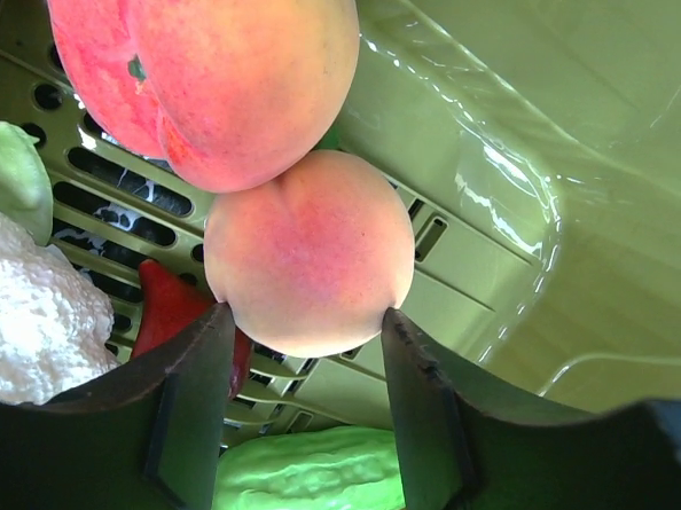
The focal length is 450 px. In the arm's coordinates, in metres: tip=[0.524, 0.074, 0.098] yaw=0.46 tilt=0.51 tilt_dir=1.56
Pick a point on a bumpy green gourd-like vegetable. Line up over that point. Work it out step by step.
Bumpy green gourd-like vegetable: at (333, 478)
Going straight down, the gripper lands at: (310, 316)
Offset right in the image ≈ 0.016 m
Offset up in the image ≈ -0.104 m
Image right, in the arm's axes = (cos(yaw), sin(yaw)) = (cos(0.46), sin(0.46)) = (0.896, 0.444)
Image up, in the arm's axes = (-sin(yaw), cos(yaw)) = (-0.444, 0.896)
Move = offset right × image right + offset up × image up = 0.016 × (0.896, 0.444) + (-0.104) × (-0.444, 0.896) = (0.061, -0.086) m
Target = tip + move = (0.524, 0.074) + (0.061, -0.086) = (0.585, -0.012) m
Distance to move = √(0.061² + (-0.086)²) = 0.105 m
Already lined up (within 0.02 m)? 0.105 ≥ 0.02, so no
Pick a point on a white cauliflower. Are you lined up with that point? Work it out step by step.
White cauliflower: at (30, 323)
Going straight down, the gripper lands at: (310, 316)
Offset right in the image ≈ -0.085 m
Offset up in the image ≈ 0.006 m
Image right, in the arm's axes = (cos(yaw), sin(yaw)) = (cos(0.46), sin(0.46)) = (0.896, 0.444)
Image up, in the arm's axes = (-sin(yaw), cos(yaw)) = (-0.444, 0.896)
Move = offset right × image right + offset up × image up = -0.085 × (0.896, 0.444) + 0.006 × (-0.444, 0.896) = (-0.079, -0.032) m
Target = tip + move = (0.524, 0.074) + (-0.079, -0.032) = (0.445, 0.042) m
Distance to move = √((-0.079)² + (-0.032)²) = 0.085 m
Lined up (within 0.02 m)? 0.085 ≥ 0.02, so no
